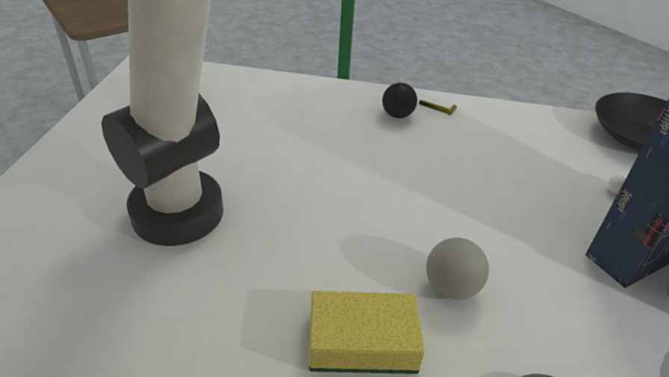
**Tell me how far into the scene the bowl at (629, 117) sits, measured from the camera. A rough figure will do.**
34 inches

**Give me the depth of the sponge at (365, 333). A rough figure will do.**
19 inches

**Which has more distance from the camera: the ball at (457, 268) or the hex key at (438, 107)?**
the hex key

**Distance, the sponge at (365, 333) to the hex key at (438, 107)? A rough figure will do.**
19 inches

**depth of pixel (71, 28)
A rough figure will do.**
64 inches

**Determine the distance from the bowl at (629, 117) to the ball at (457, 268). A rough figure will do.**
21 inches

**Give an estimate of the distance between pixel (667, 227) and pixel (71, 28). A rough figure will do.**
67 inches

